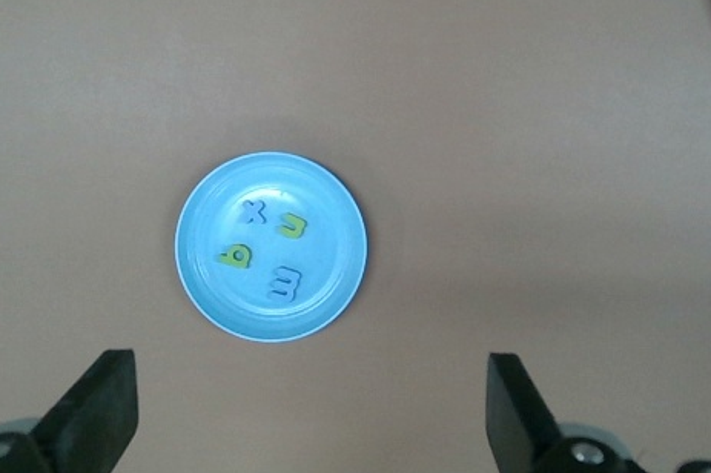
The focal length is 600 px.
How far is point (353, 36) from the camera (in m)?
0.642
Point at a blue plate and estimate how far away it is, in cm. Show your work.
Location: (271, 228)
Edge pixels: (175, 247), (366, 247)
Apparent size = 366 - 175 = 191 px
Physical size: about 19.9 cm
Depth = focal length * physical size / apparent size = 600 * 19.9 / 191 = 62.5 cm
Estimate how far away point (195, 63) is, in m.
0.640
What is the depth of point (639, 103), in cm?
64.8
